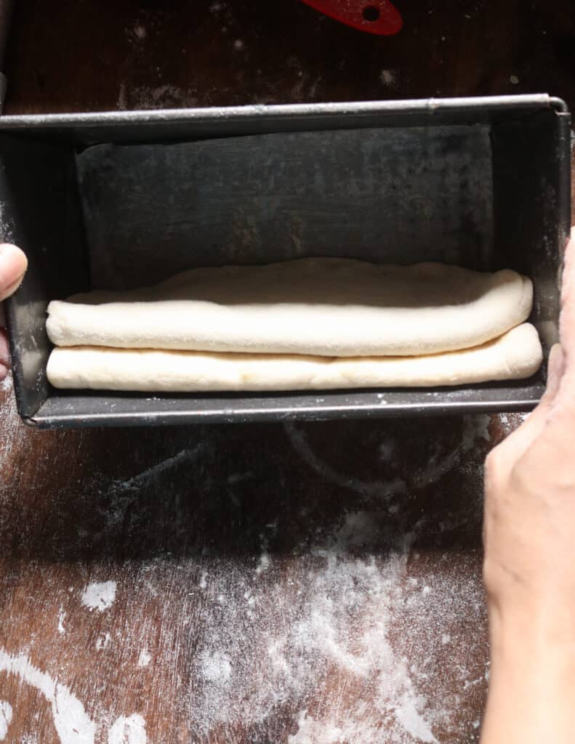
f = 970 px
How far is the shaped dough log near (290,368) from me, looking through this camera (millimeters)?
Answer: ~406 mm
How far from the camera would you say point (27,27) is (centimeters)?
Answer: ~45.2 cm
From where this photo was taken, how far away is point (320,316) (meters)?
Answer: ~0.410 m
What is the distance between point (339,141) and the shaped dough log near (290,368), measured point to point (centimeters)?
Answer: ~10.3 cm
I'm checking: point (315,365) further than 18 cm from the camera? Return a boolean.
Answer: true
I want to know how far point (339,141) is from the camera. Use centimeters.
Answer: ~42.6 cm
